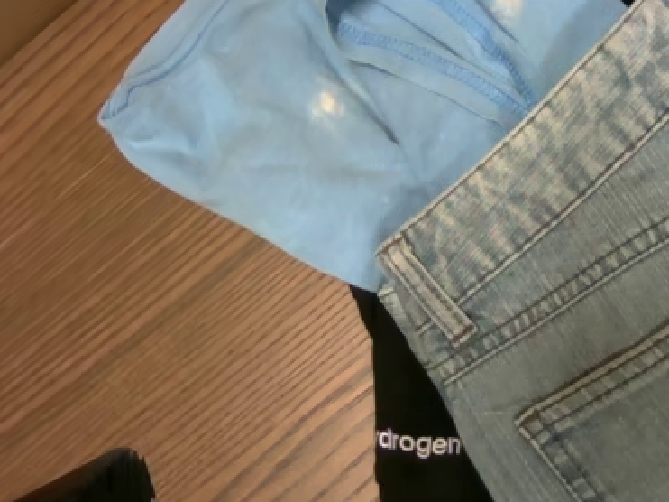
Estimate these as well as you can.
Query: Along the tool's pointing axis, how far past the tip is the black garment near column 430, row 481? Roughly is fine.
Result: Still 0.13 m.
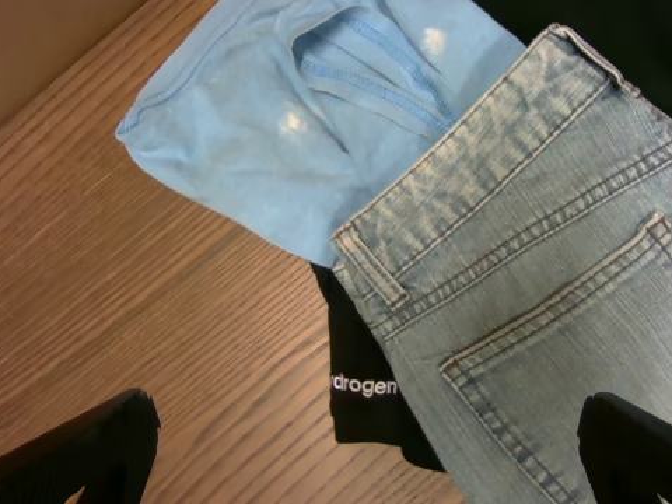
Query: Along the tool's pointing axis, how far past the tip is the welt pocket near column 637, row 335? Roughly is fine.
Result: Still 0.11 m.
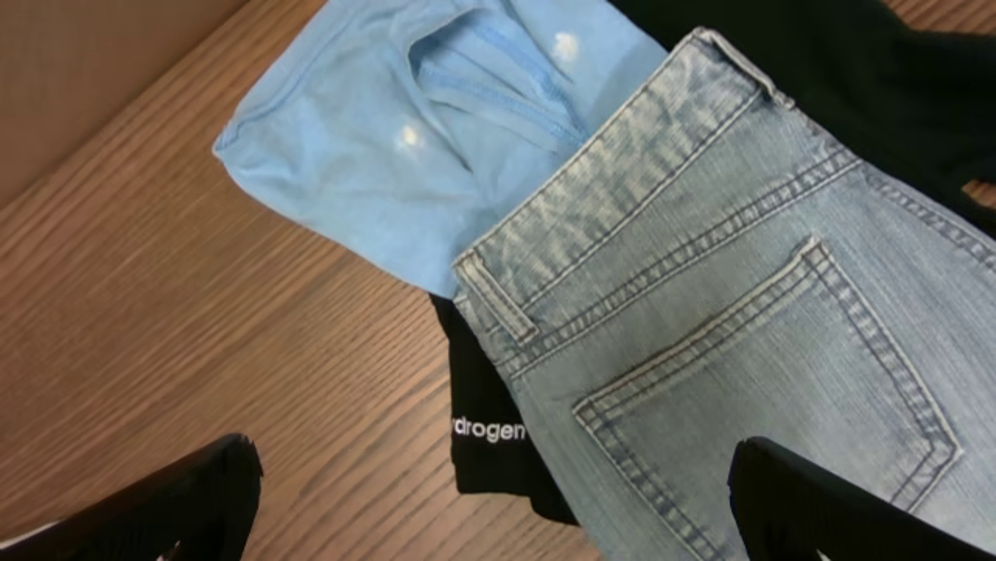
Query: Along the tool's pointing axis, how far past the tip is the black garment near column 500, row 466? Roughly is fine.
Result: Still 0.12 m.
